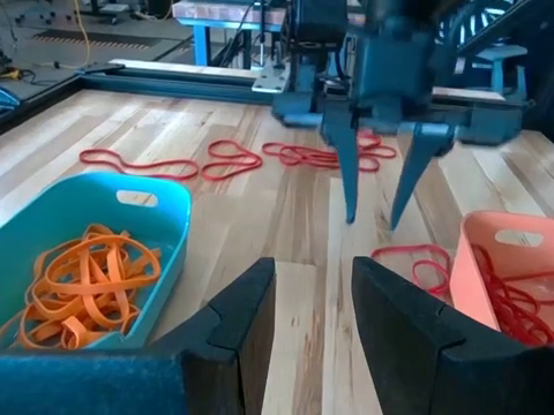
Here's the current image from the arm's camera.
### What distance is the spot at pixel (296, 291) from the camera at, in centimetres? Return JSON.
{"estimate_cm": 27.7}

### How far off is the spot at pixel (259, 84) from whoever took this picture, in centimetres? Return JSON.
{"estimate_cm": 60.2}

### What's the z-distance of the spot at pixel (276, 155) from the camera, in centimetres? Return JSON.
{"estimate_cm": 45.4}

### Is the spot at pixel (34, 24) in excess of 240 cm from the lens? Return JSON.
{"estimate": true}

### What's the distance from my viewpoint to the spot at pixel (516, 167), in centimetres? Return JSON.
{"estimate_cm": 45.2}

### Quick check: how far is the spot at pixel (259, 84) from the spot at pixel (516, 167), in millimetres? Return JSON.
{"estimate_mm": 386}

